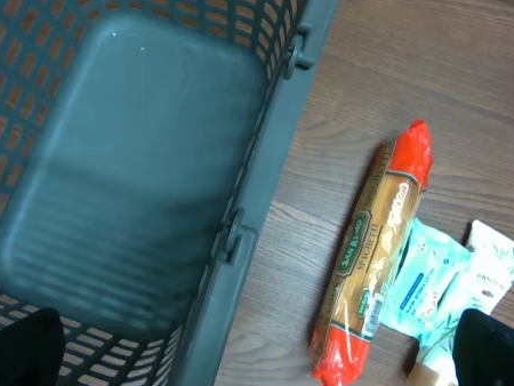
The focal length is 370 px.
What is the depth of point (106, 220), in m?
0.42
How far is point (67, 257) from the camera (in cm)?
41.5
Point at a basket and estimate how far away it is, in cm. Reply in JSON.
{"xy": [95, 107], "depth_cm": 44.2}
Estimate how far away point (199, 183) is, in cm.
43.3
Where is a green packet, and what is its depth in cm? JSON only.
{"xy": [435, 258], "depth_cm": 42.3}
